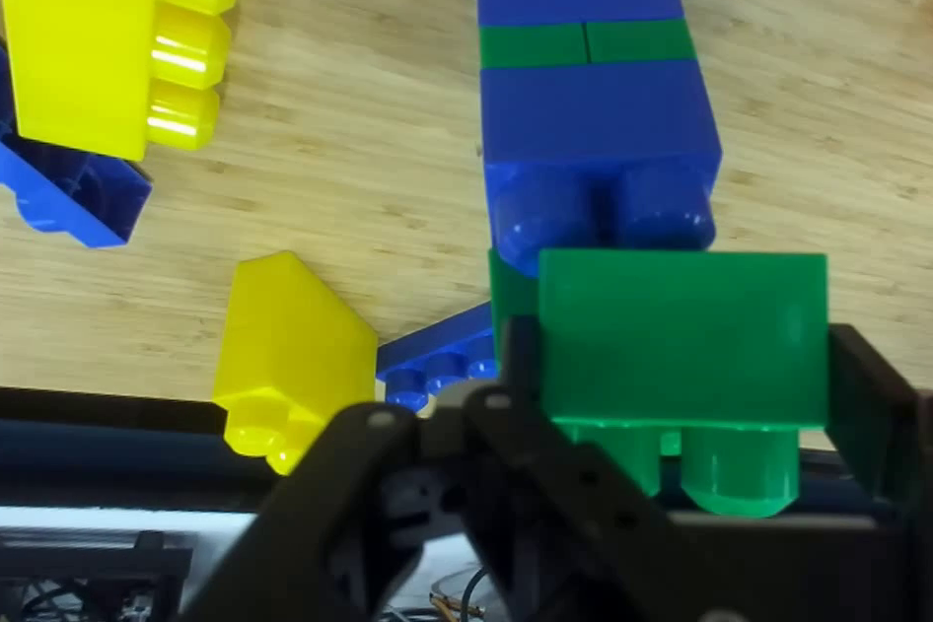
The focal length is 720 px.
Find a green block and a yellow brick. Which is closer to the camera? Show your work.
Green block: pixel (627, 41), depth ≈ 21.1 cm
Yellow brick: pixel (294, 377), depth ≈ 34.3 cm
Compare the depths: 21.1 < 34.3
Closer: green block
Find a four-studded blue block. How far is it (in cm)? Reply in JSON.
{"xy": [439, 357], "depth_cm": 42.8}
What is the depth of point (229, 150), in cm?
30.9
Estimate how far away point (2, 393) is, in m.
0.56
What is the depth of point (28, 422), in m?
0.56
